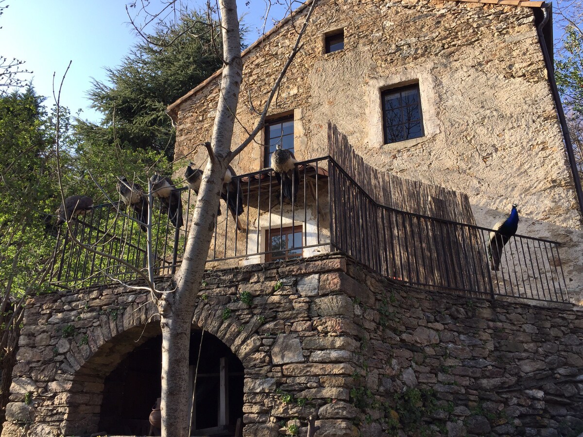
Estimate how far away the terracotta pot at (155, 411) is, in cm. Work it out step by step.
Edge pixels: (157, 398), (157, 428)
Real span ~ 34.4 cm
Span in pixels = 428 - 398 = 30 px
Focal length ~ 490 px
Depth = focal length * real span / span in pixels = 490 * 34.4 / 30 = 561.9 cm
